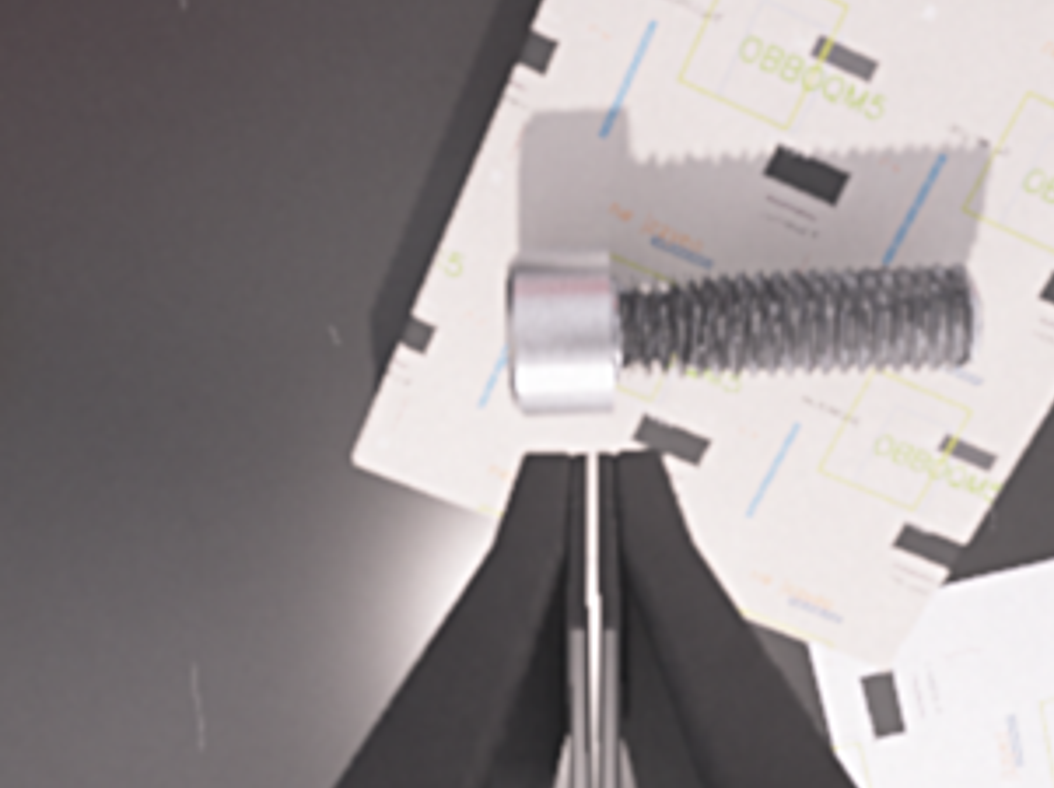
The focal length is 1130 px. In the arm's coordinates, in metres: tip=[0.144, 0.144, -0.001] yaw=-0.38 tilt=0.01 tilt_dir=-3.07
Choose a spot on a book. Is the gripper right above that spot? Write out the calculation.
Book: at (866, 71)
Spot straight below the gripper: (594, 354)
Offset right in the picture ~ 0.049 m
Offset up in the picture ~ 0.043 m
Picture right, in the arm's axes = (cos(yaw), sin(yaw)) = (cos(-0.38), sin(-0.38)) = (0.929, -0.371)
Picture up, in the arm's axes = (-sin(yaw), cos(yaw)) = (0.371, 0.929)
Move = offset right * picture right + offset up * picture up = 0.049 * (0.929, -0.371) + 0.043 * (0.371, 0.929) = (0.061, 0.022) m
Goal = tip + move = (0.144, 0.144) + (0.061, 0.022) = (0.205, 0.166) m
Length of the move = sqrt(0.061**2 + 0.022**2) = 0.065 m
Lined up (within 0.02 m)? 0.065 >= 0.02, so no
